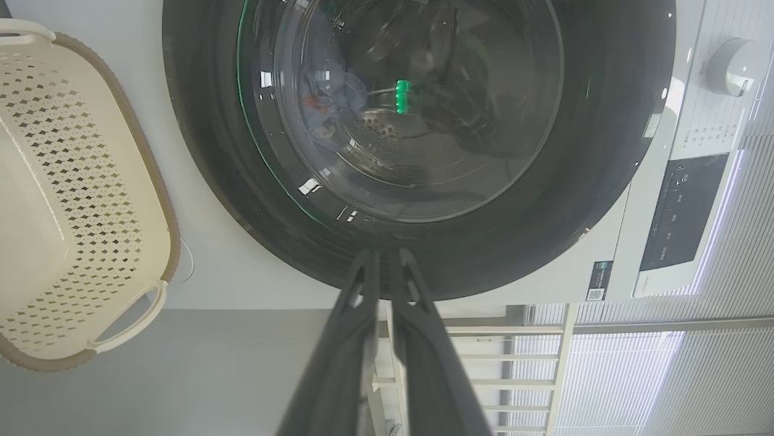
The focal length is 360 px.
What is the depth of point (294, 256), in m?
0.430
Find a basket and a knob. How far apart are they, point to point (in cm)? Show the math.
Basket: pixel (55, 232), depth ~ 44.3 cm
Knob: pixel (736, 66), depth ~ 36.2 cm
Difference across the image ~ 82.6 cm
Depth difference = 44.3 - 36.2 = 8.1 cm
Total distance = sqrt(difference across the image**2 + depth difference**2) = sqrt(82.6**2 + 8.1**2) = 83.0 cm
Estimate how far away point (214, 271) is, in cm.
50.9
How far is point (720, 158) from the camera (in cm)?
41.8
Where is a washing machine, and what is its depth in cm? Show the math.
Location: (469, 102)
Opposite edges: (179, 124), (743, 124)
Size in the image = 743 - 179 = 564 px
True size ~ 64.9 cm
Depth = focal length * true size / size in the image = 360 * 64.9 / 564 = 41.4 cm
